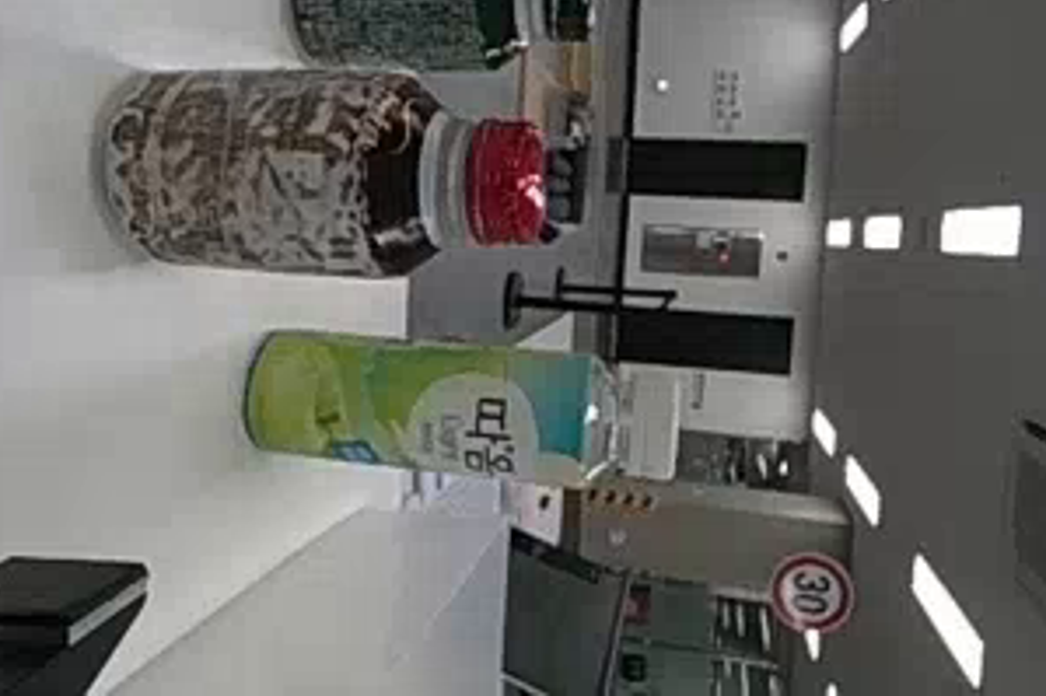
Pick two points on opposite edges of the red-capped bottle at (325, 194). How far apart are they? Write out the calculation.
Actual size ≈ 6.1 cm
Edge pixels: (325, 71), (325, 274)
Size in the image = 274 − 71 = 203 px
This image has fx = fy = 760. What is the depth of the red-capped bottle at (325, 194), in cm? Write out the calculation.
Depth = focal length × actual size ÷ size in the image = 760 × 6.1 ÷ 203 = 22.8 cm
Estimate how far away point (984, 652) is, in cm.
409.5
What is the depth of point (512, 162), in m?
0.226
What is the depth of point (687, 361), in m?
10.493
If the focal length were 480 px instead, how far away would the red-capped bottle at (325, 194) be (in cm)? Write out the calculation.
Depth = focal length × actual size ÷ size in the image = 480 × 6.1 ÷ 203 = 14.4 cm
